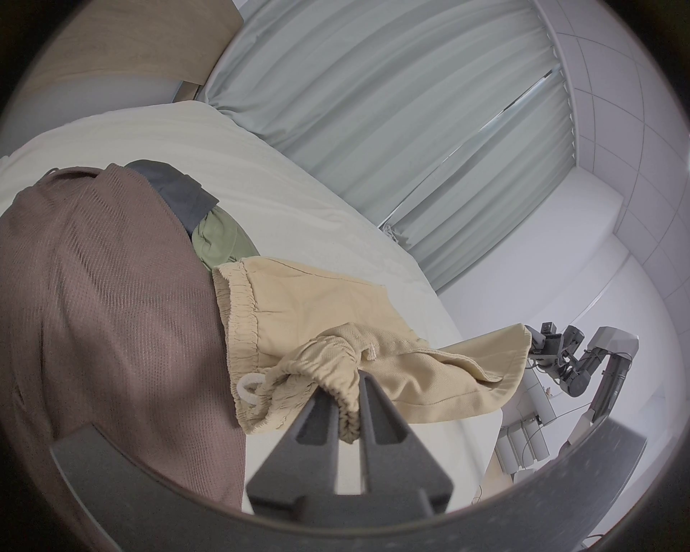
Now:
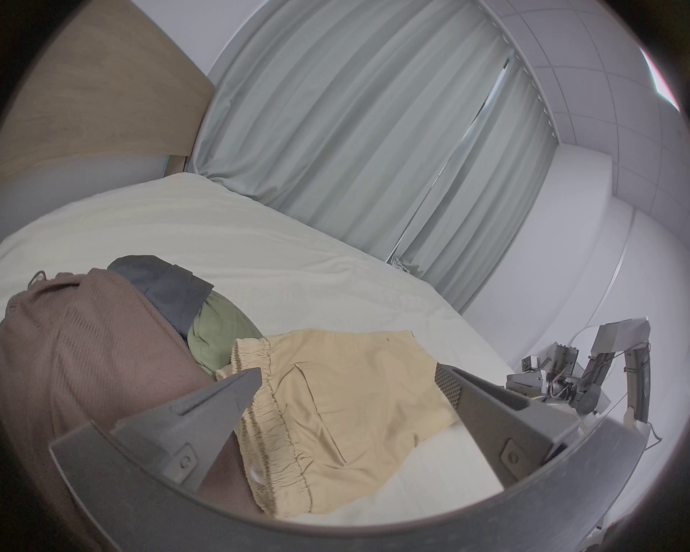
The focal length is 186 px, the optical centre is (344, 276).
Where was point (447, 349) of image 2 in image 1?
[417, 315]
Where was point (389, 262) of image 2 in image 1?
[381, 228]
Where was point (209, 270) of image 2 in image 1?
[214, 189]
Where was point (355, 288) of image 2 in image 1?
[345, 239]
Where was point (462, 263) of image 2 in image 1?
[450, 247]
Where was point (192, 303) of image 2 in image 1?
[200, 207]
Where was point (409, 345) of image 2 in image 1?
[384, 298]
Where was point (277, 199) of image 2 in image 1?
[283, 142]
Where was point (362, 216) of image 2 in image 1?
[364, 176]
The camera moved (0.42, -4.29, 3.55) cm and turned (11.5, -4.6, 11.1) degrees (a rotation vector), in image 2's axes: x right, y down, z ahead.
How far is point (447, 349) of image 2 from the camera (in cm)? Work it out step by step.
Match in image 1: (417, 315)
Lens distortion: too large to triangulate
Depth ≈ 57.1 cm
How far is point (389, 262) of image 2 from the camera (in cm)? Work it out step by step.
Match in image 1: (381, 228)
Lens distortion: small
Corrected for the turn = (381, 228) rotated by (-11.5, 4.6, -11.1) degrees = (389, 258)
Disparity in y = 258 - 262 = -4 px, too small to triangulate
Depth ≈ 145.5 cm
